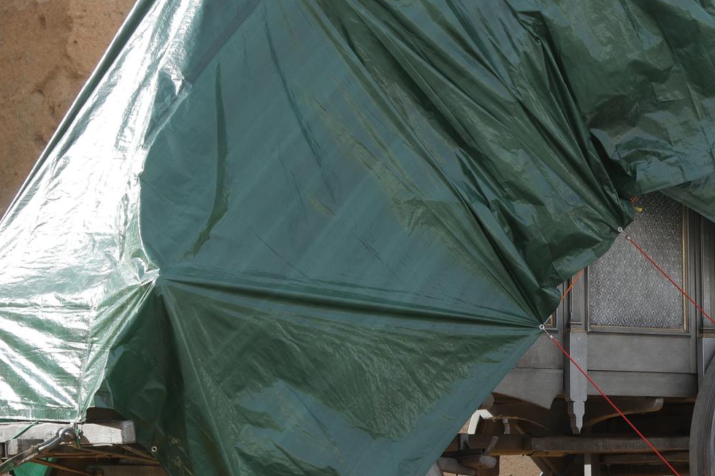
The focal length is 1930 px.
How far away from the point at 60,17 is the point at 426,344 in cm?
850

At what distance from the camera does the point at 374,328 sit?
21.6 ft

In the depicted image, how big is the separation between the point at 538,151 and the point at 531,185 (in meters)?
0.15

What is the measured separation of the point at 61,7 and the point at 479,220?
27.1ft

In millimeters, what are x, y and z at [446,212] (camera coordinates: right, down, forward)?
(317, -90, 6870)

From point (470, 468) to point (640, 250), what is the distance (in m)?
1.34

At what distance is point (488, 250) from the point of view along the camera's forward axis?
6964 mm

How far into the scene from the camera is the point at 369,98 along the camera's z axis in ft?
22.4

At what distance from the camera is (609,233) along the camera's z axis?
7.32m

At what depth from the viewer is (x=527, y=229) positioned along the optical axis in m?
7.08

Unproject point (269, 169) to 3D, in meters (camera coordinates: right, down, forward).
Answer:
(-0.29, -0.23, 6.52)

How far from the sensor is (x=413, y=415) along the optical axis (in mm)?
6631

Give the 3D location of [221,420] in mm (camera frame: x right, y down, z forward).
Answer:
(-432, 581, 6181)

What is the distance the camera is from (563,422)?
859 centimetres

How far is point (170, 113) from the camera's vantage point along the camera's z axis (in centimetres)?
652

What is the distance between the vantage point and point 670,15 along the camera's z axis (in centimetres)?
746

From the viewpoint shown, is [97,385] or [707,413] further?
[707,413]

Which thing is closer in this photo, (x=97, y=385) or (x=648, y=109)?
(x=97, y=385)

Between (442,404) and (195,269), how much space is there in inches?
42.0

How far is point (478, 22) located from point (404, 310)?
1.17 metres

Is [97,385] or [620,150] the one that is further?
[620,150]
